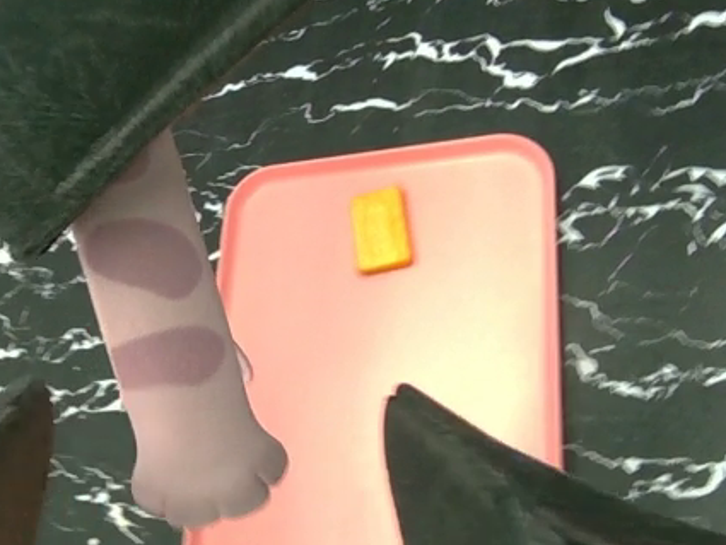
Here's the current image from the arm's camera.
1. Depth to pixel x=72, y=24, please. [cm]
roughly 8.6 cm
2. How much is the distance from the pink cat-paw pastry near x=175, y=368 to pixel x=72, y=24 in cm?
roughly 5.6 cm
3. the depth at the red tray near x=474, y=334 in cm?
roughly 45.7 cm
